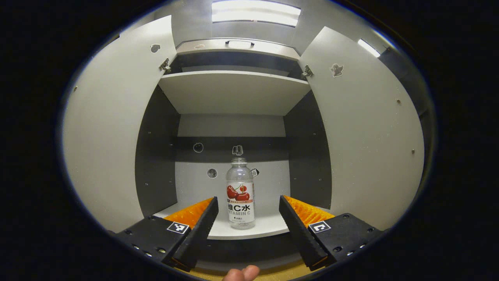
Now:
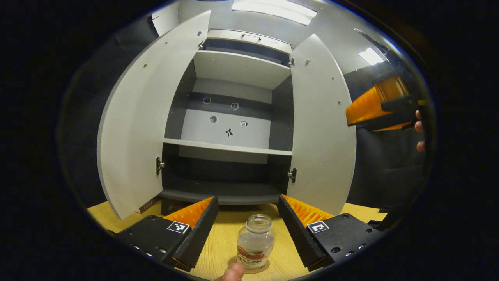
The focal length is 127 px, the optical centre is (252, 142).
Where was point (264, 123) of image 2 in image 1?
[281, 166]
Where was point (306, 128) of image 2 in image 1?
[354, 186]
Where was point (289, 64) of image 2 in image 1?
[304, 75]
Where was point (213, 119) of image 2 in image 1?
[211, 173]
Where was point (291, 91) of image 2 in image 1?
[316, 120]
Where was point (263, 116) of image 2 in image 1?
[277, 157]
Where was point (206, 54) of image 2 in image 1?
[178, 79]
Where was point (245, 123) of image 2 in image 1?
[255, 172]
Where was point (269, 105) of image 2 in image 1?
[282, 139]
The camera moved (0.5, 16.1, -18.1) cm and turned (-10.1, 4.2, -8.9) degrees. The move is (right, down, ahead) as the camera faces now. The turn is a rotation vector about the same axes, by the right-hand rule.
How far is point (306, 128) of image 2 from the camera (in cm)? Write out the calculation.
Same point in image 1: (354, 186)
Lens distortion: too large to triangulate
Depth by eye ≈ 40.2 cm
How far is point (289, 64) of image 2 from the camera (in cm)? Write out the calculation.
Same point in image 1: (304, 75)
Lens distortion: too large to triangulate
Depth by eye ≈ 51.1 cm
